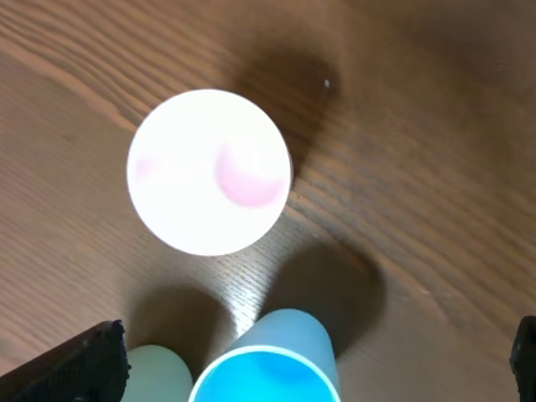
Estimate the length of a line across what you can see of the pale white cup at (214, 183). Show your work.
Physical span ≈ 7.8 cm
Endpoints: (172, 99), (246, 247)
Span in the image = sqrt((246 - 172)^2 + (247 - 99)^2) = 165 px
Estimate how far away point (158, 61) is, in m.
0.27
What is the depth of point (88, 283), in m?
0.29
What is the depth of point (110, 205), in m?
0.28
